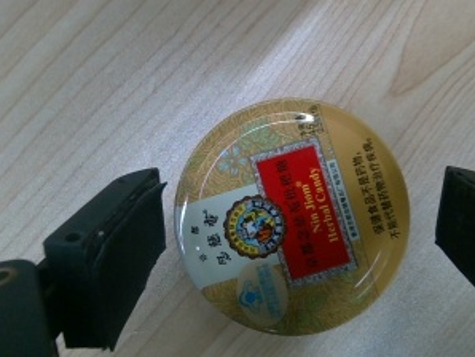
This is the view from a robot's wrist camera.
1. How wide does the round candy tin seen at 294,209 measure, in inches? Number only.
2.6
